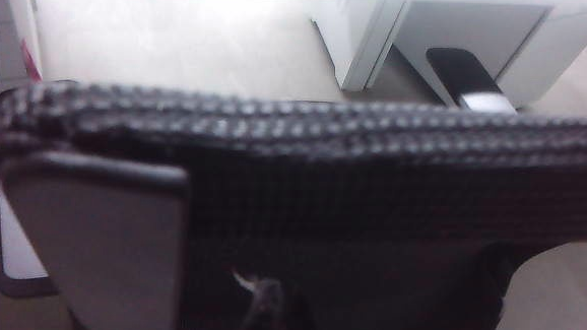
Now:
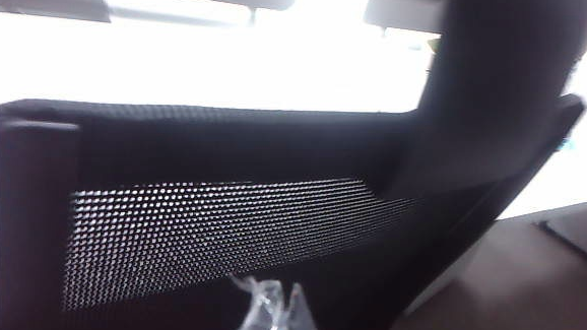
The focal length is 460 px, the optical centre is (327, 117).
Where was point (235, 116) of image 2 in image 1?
out of view
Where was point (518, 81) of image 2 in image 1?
out of view
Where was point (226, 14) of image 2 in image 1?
out of view
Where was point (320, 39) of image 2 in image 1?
out of view
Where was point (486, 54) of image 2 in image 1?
out of view
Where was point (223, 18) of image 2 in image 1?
out of view
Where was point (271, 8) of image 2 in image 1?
out of view
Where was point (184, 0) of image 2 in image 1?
out of view
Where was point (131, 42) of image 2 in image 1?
out of view
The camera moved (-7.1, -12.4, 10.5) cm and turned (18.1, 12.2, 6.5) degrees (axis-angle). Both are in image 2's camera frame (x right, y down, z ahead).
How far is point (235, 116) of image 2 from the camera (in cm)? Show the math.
Match in image 1: out of view, so can't triangulate
Depth by eye ≈ 19.2 cm
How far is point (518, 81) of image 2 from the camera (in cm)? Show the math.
Match in image 1: out of view, so can't triangulate
Depth by eye ≈ 24.5 cm
